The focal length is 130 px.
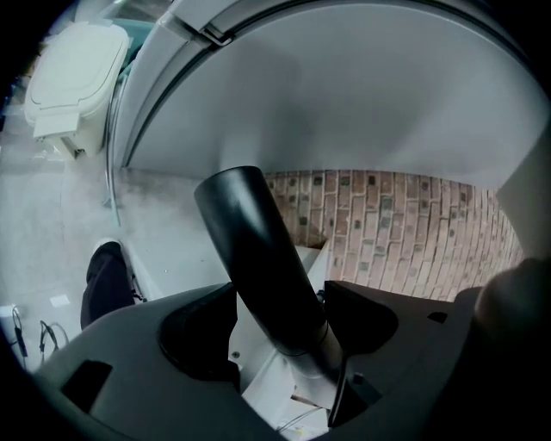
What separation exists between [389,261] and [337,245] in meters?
0.234

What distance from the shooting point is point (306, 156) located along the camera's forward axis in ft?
1.151

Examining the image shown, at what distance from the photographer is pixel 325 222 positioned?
21.37 inches

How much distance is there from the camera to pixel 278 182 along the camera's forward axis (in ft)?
2.044

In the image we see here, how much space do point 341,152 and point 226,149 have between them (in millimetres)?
302

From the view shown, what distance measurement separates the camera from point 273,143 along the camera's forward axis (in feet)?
0.924

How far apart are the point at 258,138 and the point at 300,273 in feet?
0.927

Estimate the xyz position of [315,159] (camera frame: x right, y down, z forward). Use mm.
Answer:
(112, -184, 370)

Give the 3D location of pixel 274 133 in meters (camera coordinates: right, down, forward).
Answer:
(-0.009, -0.177, 0.239)

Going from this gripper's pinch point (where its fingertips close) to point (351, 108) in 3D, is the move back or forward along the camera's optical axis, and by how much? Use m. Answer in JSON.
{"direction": "forward", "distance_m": 0.026}

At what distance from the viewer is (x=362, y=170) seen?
0.460 m

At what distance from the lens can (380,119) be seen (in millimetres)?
141

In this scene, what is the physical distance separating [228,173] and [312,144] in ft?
0.895

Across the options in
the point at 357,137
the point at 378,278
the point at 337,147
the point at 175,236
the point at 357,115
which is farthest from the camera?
the point at 175,236

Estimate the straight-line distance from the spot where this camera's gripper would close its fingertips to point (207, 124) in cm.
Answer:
28.0

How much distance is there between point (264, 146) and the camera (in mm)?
303

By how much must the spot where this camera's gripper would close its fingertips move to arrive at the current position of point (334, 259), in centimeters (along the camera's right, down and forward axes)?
(23.7, 12.1, 42.5)

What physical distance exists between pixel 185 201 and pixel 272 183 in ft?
1.638

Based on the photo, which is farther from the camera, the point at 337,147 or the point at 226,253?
the point at 337,147

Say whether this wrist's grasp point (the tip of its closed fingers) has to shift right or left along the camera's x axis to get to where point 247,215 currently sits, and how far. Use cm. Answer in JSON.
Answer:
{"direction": "left", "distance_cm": 2.6}

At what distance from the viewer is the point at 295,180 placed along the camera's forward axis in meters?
0.585

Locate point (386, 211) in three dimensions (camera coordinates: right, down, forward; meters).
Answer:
(0.425, -0.034, 0.431)

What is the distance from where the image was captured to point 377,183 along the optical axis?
437 mm

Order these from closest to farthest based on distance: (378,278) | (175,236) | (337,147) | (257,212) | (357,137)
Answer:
(257,212)
(357,137)
(337,147)
(378,278)
(175,236)

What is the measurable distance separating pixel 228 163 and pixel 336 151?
367mm

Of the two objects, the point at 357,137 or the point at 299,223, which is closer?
the point at 357,137
